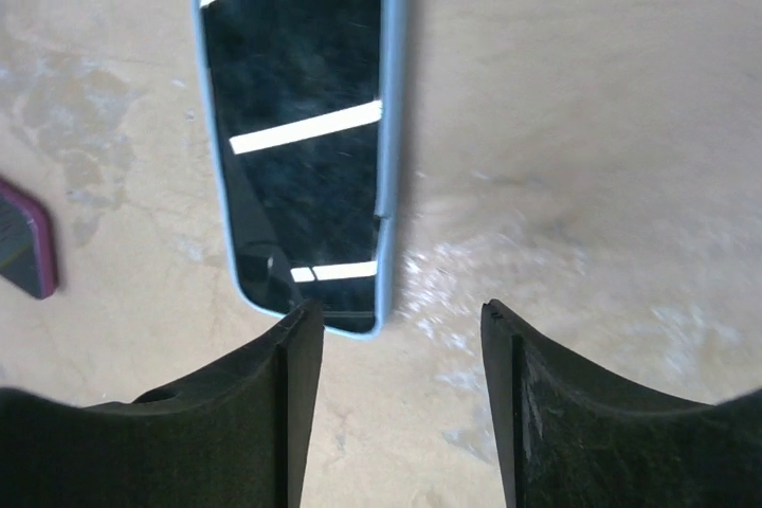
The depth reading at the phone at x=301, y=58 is 15.3 cm.
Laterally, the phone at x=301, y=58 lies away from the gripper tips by 3.4 cm left.
